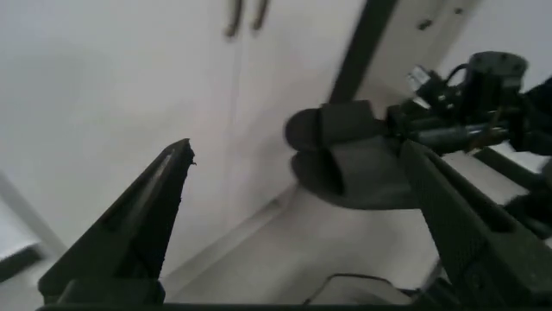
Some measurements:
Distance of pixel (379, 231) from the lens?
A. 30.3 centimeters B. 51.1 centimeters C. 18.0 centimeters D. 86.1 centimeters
D
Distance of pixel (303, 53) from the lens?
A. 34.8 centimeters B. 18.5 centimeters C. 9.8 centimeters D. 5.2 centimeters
A
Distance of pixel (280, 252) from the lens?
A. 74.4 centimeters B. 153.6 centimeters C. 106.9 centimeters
A
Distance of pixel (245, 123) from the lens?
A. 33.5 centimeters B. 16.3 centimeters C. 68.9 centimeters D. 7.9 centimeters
A
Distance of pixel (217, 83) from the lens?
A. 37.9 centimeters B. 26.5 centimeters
B
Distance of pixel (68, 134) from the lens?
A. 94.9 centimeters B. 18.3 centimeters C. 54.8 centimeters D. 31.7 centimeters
B
